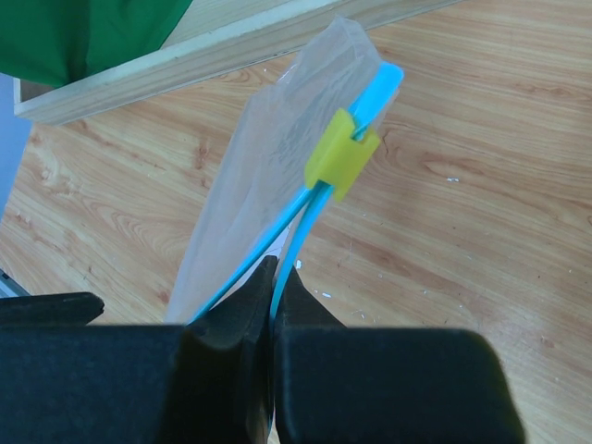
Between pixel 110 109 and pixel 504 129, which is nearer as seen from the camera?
pixel 504 129

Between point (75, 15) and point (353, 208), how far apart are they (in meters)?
0.38

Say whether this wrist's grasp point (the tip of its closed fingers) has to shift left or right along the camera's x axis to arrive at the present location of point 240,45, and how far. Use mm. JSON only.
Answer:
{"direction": "left", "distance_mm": 45}

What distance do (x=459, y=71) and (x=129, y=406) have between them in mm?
348

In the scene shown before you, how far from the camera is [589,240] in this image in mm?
263

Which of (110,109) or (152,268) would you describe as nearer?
(152,268)

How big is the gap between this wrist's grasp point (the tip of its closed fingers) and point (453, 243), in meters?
0.21

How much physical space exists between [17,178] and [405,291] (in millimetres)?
588

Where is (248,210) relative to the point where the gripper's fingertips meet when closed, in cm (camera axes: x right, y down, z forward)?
(-3.7, -2.8, 19.7)

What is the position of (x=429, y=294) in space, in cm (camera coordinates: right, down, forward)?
(11.6, 6.4, 30.4)

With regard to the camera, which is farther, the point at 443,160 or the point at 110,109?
the point at 110,109

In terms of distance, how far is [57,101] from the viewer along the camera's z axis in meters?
0.44

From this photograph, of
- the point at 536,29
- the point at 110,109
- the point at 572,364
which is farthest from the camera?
the point at 110,109

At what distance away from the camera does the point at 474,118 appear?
299mm

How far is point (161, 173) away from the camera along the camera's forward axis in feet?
1.42

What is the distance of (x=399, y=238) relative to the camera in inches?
12.49

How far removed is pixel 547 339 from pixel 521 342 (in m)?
0.02

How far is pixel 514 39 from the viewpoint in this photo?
11.45 inches

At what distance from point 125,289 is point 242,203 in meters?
0.21

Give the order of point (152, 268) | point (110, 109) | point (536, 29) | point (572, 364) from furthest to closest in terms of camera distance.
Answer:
point (110, 109)
point (152, 268)
point (536, 29)
point (572, 364)

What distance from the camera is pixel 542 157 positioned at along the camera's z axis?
0.912 ft

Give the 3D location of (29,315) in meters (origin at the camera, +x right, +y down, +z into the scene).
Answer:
(-0.102, 0.037, 0.137)

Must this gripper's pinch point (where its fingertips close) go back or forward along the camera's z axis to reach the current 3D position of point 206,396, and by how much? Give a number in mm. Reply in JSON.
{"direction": "back", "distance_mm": 106}

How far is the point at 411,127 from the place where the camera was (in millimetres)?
319

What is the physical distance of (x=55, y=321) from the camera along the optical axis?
5.71 inches

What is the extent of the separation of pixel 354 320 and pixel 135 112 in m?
0.37

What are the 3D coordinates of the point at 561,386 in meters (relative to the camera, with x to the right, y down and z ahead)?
(0.198, 0.123, 0.264)
